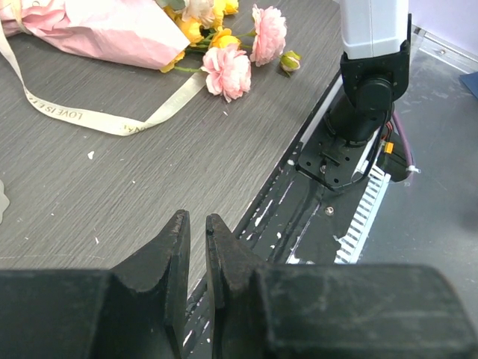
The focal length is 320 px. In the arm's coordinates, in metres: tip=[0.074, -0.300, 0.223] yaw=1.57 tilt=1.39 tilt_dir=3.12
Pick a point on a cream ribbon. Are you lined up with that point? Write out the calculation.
Cream ribbon: at (110, 123)
Spot straight below the gripper: (169, 298)
Gap right in the image ≈ -0.085 m
Gap up in the image ≈ 0.200 m
Image right, in the arm's axes = (cos(yaw), sin(yaw)) = (cos(1.57), sin(1.57)) = (0.001, 1.000)
Image up, in the arm's axes = (-sin(yaw), cos(yaw)) = (-1.000, 0.001)
Move = gap right × image right + gap up × image up = -0.085 × (0.001, 1.000) + 0.200 × (-1.000, 0.001) = (-0.200, -0.085) m
Target = tip + move = (0.074, -0.300) + (-0.200, -0.085) = (-0.126, -0.385) m
Length of the move = √((-0.200)² + (-0.085)²) = 0.217 m
Lined up (within 0.02 m)? 0.217 ≥ 0.02, so no
